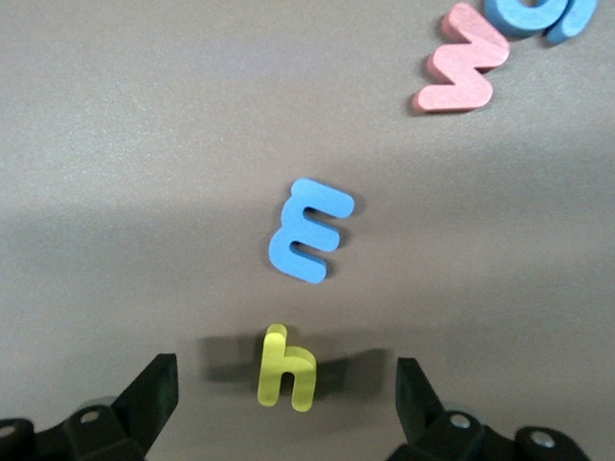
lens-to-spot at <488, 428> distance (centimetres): 11
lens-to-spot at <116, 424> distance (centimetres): 10
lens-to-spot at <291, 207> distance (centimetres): 14
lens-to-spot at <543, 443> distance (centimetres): 9
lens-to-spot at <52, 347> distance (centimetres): 16
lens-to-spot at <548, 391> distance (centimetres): 15
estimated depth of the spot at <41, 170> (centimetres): 15
